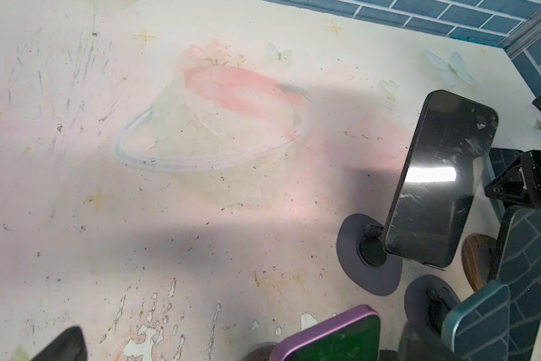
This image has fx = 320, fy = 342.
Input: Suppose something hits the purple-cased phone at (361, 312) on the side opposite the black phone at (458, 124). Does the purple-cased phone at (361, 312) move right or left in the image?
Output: right
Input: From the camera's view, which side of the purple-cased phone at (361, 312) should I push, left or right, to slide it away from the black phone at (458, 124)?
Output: right
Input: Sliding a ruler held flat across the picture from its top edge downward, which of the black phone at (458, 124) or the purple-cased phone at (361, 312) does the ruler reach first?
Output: the black phone
